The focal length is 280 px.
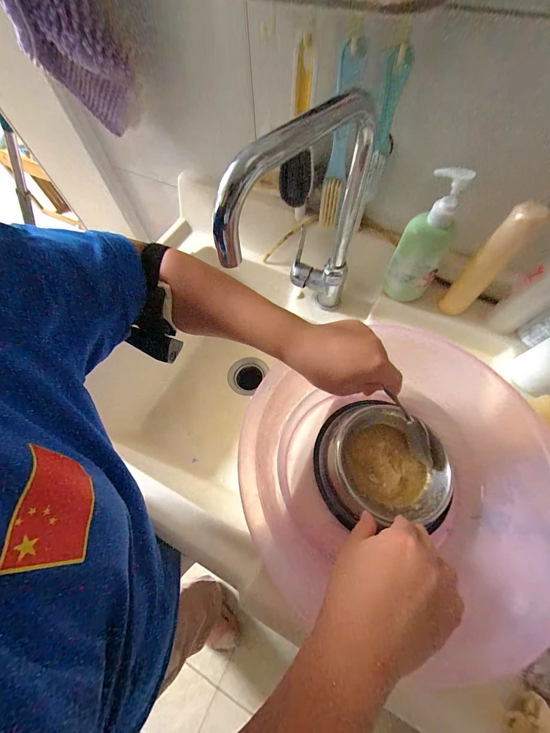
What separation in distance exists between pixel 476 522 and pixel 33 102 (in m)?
1.024

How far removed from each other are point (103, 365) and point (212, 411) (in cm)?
29.6

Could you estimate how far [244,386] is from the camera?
2.419 feet

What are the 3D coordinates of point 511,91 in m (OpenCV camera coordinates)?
(0.323, -0.376, 0.376)

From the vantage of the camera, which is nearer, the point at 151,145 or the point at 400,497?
the point at 400,497

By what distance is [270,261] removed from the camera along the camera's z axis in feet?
1.936

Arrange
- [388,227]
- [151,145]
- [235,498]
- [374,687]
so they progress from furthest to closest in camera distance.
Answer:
[151,145] → [235,498] → [388,227] → [374,687]

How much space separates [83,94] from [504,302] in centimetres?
71.5

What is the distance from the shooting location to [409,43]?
28.8 centimetres

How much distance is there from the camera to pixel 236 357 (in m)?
0.747

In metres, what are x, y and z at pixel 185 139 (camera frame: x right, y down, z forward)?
(-0.211, -0.533, 0.647)

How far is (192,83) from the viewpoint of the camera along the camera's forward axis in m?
0.444

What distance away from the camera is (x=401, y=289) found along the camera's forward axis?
16.87 inches

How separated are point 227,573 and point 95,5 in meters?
0.694

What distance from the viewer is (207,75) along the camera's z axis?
0.400 metres

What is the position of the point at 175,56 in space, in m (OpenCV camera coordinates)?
(-0.138, -0.430, 0.381)

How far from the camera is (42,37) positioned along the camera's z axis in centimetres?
37.4

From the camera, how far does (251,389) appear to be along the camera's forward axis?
73.7 cm

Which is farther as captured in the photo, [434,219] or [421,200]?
[421,200]

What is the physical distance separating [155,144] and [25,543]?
80.0 centimetres

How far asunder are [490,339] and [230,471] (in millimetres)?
560

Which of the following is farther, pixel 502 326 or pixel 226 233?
pixel 502 326

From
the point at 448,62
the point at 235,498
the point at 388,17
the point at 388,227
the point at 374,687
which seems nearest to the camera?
the point at 374,687
